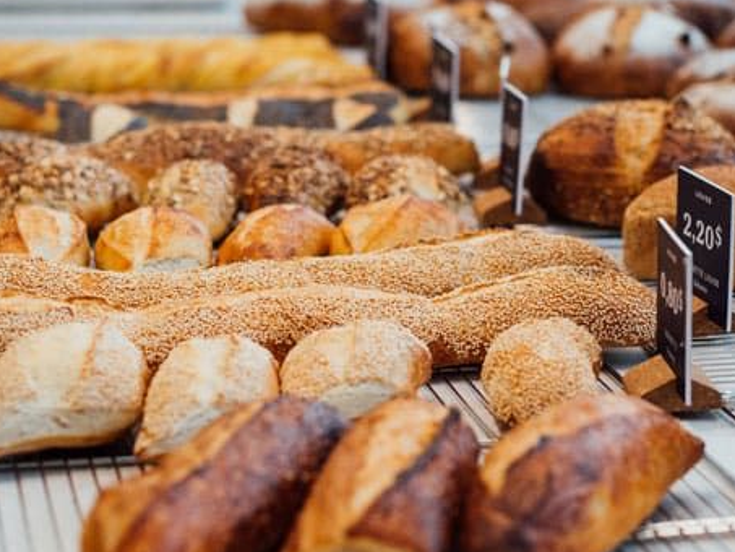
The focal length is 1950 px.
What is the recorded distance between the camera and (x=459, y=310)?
158 cm

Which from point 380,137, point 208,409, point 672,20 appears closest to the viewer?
point 208,409

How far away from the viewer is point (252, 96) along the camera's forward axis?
2.39 metres

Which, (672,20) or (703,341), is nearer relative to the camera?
(703,341)

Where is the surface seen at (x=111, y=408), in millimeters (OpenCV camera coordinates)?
(-176, 91, 1372)

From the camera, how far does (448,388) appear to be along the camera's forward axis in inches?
60.6

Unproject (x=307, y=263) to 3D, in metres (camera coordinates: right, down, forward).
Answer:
(-0.05, -0.01, 1.70)

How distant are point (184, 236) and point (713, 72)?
837 millimetres

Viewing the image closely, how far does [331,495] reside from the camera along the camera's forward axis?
3.77 ft

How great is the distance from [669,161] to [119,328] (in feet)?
2.32

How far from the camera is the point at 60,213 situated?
188 centimetres

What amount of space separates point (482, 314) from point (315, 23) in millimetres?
1592

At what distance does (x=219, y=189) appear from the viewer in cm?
197

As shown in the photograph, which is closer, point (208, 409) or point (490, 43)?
point (208, 409)

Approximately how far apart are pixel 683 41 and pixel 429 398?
1.22 metres

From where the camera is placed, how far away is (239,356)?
140 cm

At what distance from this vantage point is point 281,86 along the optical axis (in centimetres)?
254

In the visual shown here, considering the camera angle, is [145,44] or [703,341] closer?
[703,341]

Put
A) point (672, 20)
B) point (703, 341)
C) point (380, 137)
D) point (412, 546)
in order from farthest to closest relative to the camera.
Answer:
1. point (672, 20)
2. point (380, 137)
3. point (703, 341)
4. point (412, 546)

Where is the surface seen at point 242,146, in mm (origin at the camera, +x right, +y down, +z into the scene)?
(-134, -139, 2121)

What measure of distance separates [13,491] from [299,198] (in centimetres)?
69

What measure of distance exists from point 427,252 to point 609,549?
561mm

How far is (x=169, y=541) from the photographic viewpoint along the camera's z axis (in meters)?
1.13
